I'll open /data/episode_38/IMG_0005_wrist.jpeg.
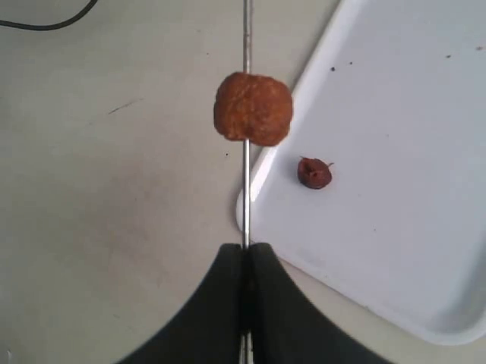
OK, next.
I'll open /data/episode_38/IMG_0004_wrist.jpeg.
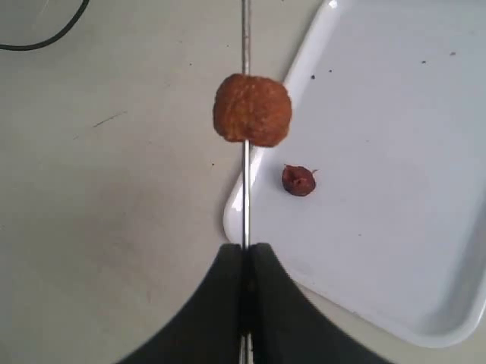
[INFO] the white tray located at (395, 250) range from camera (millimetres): 253
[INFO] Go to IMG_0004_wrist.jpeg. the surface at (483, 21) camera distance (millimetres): 276
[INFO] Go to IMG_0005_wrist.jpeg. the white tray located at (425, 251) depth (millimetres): 245
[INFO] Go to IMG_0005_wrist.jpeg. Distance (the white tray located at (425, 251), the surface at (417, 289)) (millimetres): 25
